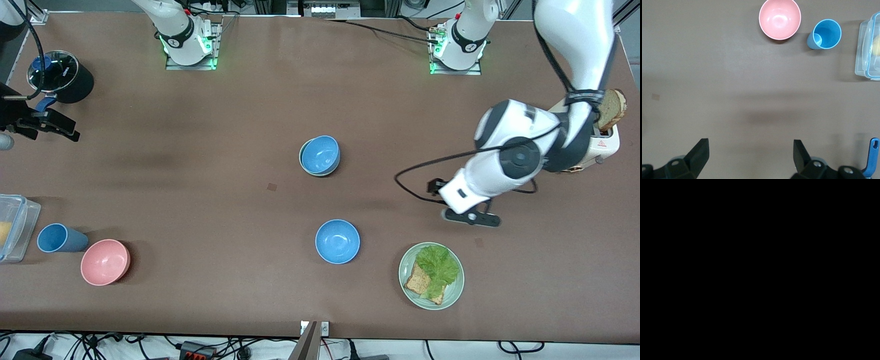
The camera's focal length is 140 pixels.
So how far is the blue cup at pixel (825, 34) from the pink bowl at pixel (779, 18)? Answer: 16 centimetres
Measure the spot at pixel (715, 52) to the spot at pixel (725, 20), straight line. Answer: 12 centimetres
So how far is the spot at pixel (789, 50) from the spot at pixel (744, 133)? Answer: 36 centimetres
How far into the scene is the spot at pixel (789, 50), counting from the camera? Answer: 52 centimetres
